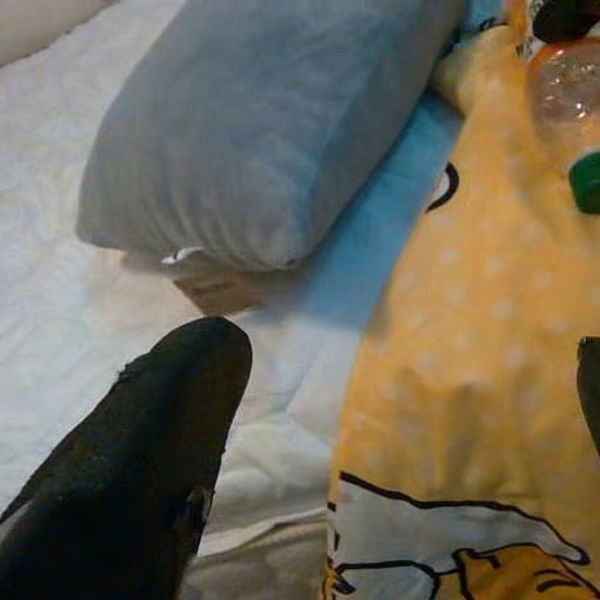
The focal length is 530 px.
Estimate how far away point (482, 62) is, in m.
0.397
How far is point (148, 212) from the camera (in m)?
0.326
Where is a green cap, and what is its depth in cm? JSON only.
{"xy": [599, 175], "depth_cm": 26.8}
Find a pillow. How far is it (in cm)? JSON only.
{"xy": [260, 110], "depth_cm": 28.8}
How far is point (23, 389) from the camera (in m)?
0.436
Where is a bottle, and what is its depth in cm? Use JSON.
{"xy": [582, 110], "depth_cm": 28.9}
